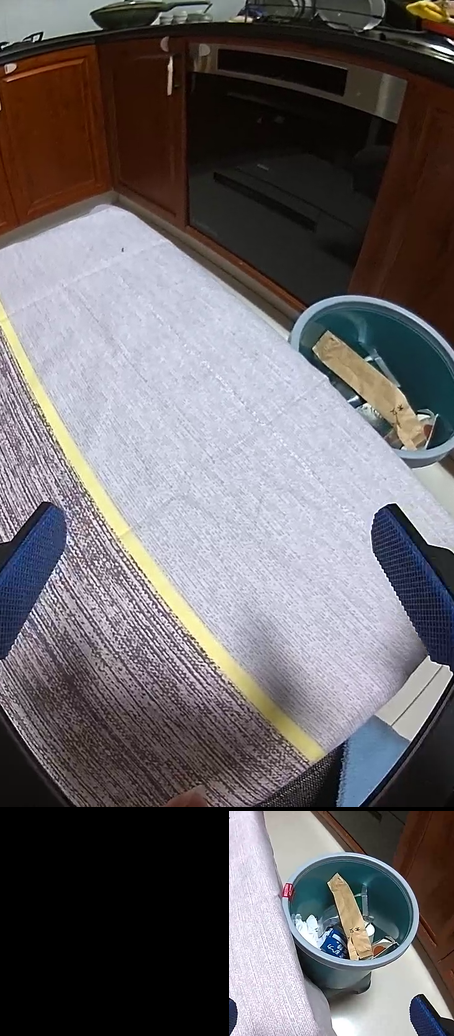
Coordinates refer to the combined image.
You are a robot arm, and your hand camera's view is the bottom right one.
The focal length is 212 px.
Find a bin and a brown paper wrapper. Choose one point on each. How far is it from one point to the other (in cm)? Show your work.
Bin: at (409, 903), depth ≈ 35.6 cm
Brown paper wrapper: at (348, 913), depth ≈ 37.8 cm
Offset in the image plane ≈ 11.0 cm
Depth offset = 37.8 − 35.6 = 2.2 cm
Total distance = √(offset in the image plane² + depth offset²) = √(11.0² + 2.2²) = 11.2 cm
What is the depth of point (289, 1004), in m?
0.212
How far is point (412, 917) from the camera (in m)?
0.335
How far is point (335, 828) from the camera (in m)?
0.990
